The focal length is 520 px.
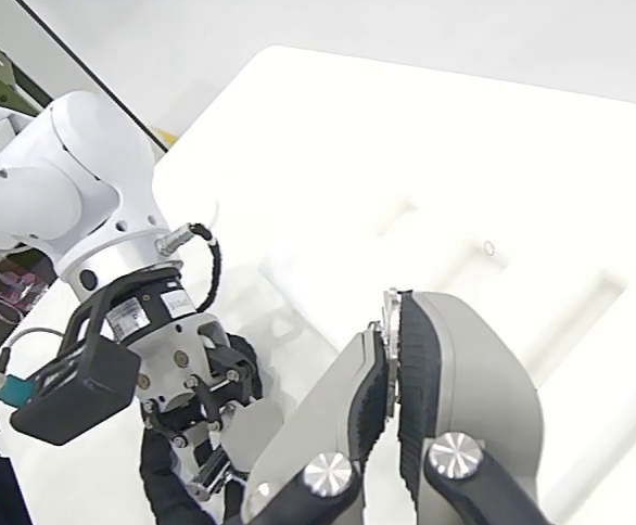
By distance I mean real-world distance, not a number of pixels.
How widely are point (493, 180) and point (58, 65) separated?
1847 mm

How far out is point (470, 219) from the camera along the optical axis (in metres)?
0.370

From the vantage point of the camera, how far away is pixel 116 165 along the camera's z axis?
38.0 centimetres

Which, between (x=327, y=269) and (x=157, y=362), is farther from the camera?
(x=327, y=269)

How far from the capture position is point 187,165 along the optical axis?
28.55 inches

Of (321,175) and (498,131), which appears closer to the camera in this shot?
(498,131)

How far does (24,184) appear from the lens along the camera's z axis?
0.365 meters

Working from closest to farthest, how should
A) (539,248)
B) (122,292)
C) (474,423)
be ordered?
1. (474,423)
2. (539,248)
3. (122,292)

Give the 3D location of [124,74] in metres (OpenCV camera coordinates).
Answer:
(-1.048, -1.011, 3.154)

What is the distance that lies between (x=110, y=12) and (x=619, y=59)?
3755 mm

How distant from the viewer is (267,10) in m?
2.596

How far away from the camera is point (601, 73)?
4.041 ft

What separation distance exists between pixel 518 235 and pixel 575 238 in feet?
0.128

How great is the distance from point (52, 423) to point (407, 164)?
0.307m

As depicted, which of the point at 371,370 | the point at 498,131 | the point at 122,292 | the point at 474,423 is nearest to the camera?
the point at 474,423

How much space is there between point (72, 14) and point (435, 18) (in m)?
3.852

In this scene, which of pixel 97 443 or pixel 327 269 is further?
pixel 97 443

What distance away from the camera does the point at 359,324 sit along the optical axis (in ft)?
1.197

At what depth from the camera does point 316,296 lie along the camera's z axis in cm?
40.1

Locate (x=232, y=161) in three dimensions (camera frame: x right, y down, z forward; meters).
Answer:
(-0.102, -0.118, 0.664)

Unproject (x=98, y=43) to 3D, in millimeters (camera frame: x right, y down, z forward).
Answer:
(-1408, -1394, 3765)

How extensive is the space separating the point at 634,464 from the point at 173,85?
2.756m

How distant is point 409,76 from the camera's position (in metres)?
0.550
